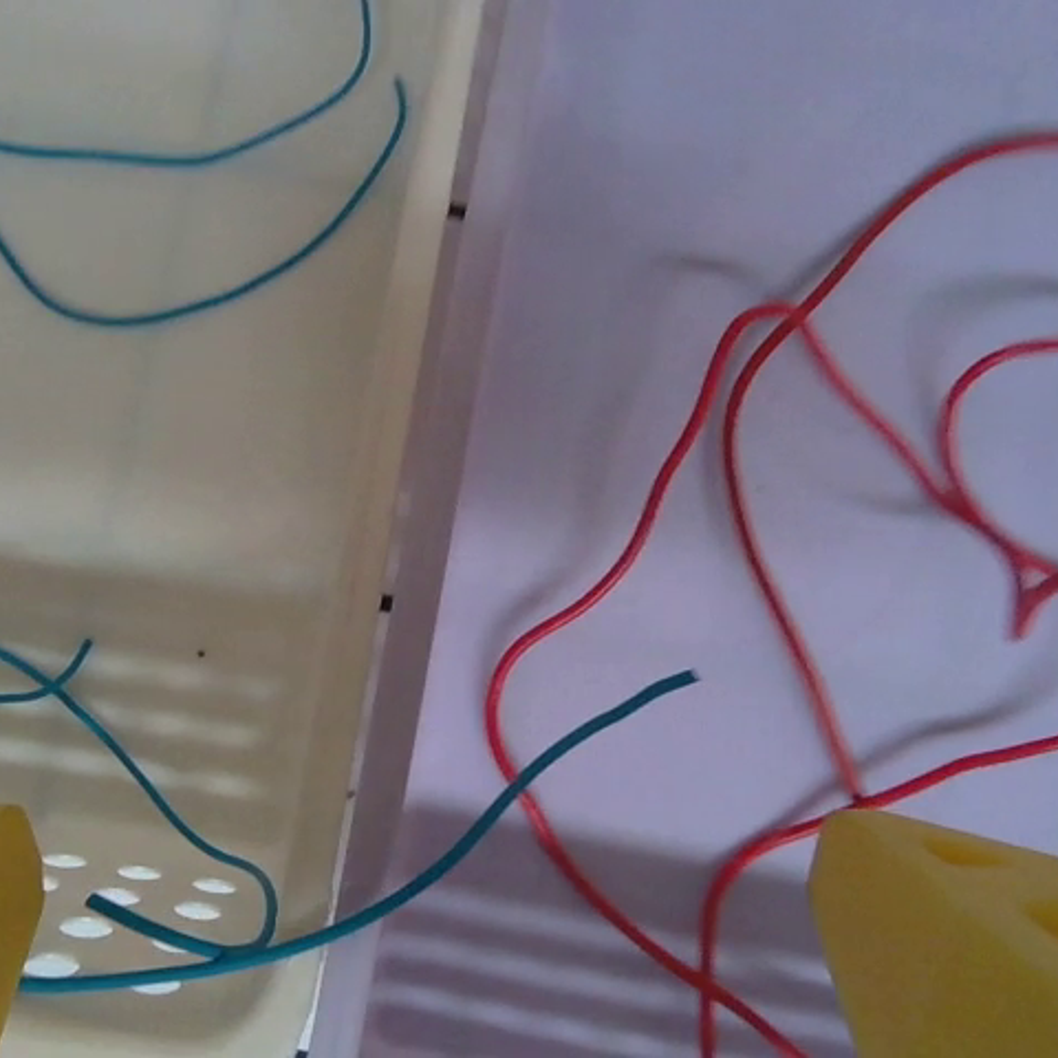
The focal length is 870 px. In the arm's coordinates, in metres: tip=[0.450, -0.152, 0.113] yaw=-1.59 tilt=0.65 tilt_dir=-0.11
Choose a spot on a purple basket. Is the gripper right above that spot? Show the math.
Purple basket: at (704, 179)
Where the gripper would land: (393, 776)
Offset right in the picture ≈ 0.077 m
Offset up in the picture ≈ 0.143 m
Picture right, in the arm's axes = (cos(yaw), sin(yaw)) = (cos(-1.59), sin(-1.59)) = (-0.019, -1.000)
Picture up, in the arm's axes = (-sin(yaw), cos(yaw)) = (1.000, -0.019)
Move = offset right * picture right + offset up * picture up = 0.077 * (-0.019, -1.000) + 0.143 * (1.000, -0.019) = (0.142, -0.080) m
New position = tip + move = (0.450, -0.152) + (0.142, -0.080) = (0.592, -0.232) m
Distance to move = sqrt(0.142^2 + (-0.080)^2) = 0.163 m
Lined up (within 0.02 m)? 0.163 >= 0.02, so no
